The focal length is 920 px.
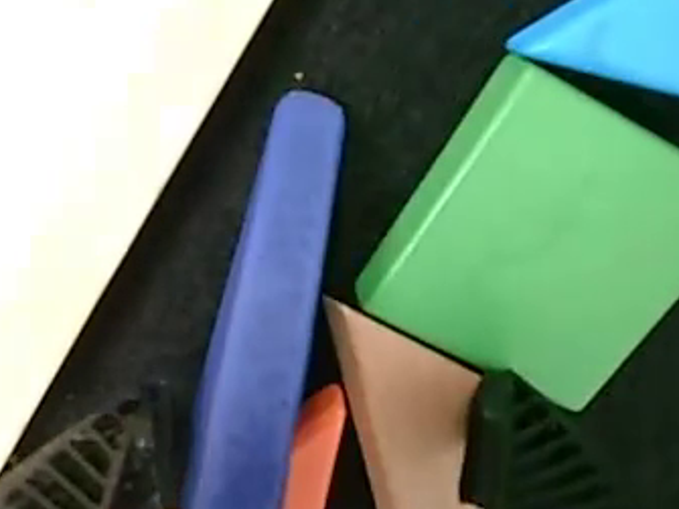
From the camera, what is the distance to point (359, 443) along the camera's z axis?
132 mm

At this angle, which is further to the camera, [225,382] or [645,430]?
[645,430]

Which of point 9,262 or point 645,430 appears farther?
point 645,430

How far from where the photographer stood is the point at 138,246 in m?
0.118

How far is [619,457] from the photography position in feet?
0.452

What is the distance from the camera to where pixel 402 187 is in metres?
0.120

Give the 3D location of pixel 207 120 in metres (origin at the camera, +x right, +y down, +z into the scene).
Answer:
(-0.016, -0.017, 0.113)

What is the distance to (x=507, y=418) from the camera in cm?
11.1

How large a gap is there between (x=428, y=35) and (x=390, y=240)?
25mm

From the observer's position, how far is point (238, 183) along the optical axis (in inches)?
4.61

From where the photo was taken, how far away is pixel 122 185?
11.4cm

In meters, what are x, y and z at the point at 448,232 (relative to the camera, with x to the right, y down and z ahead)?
(0.013, -0.003, 0.114)

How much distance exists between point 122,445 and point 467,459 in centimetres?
4.4

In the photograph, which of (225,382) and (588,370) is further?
(588,370)

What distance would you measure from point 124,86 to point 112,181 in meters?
0.012

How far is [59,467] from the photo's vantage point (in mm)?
106
